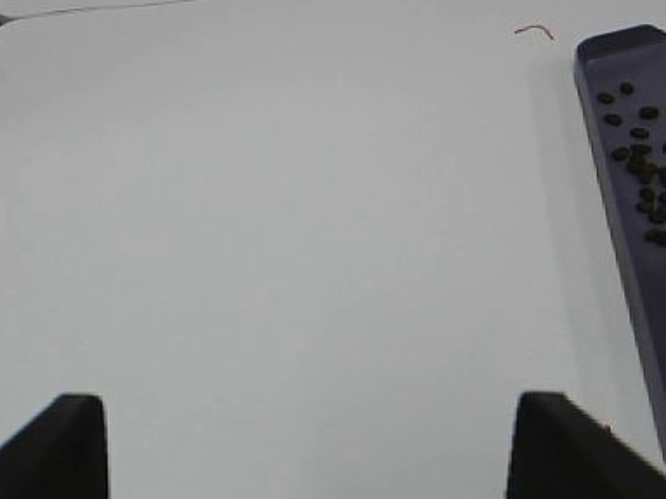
(1) If I'm looking through this camera, how far away is pixel column 538, row 141?
Solution: It's 52.2 cm away.
(2) Give me the difference in range between pixel column 285, row 115 and pixel column 368, row 347, the first being farther.
Solution: 12.4 cm, approximately.
(3) i need the depth for pixel column 363, row 234
Solution: Somewhere near 48.6 cm.
(4) Camera-to-pixel column 548, row 418 range?
Solution: 10.9 cm or so.
